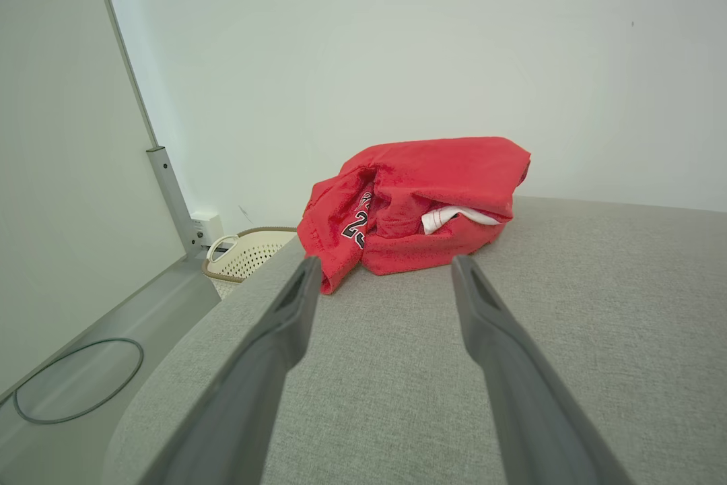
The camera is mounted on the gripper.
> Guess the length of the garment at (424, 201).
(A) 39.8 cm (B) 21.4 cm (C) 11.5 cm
B
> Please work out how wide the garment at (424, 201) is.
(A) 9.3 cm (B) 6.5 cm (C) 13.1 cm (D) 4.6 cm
C
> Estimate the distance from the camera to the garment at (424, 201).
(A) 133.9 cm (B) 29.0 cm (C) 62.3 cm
B
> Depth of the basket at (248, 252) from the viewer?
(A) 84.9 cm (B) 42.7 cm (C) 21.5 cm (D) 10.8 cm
A
